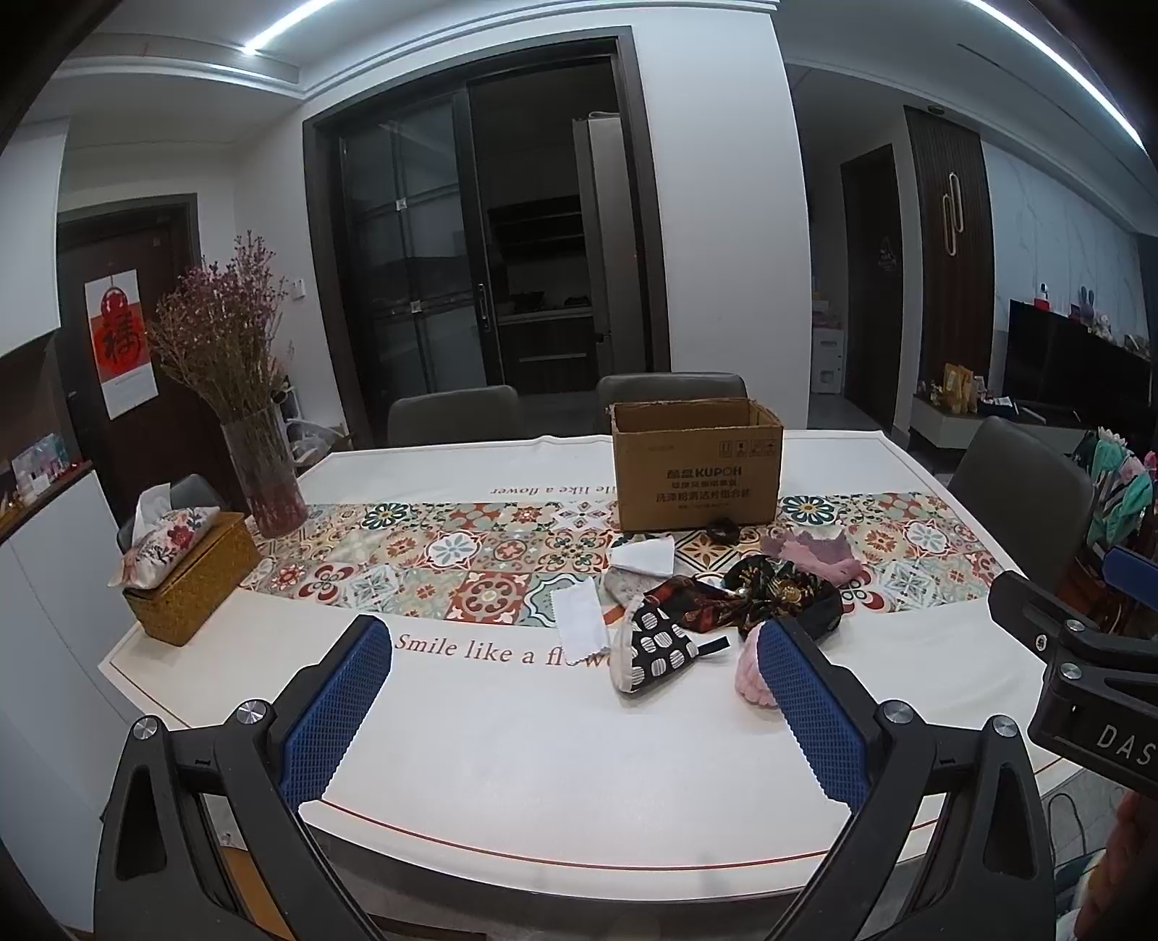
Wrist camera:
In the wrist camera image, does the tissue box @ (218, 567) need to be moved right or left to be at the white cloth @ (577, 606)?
right
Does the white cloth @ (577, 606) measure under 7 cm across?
Yep.
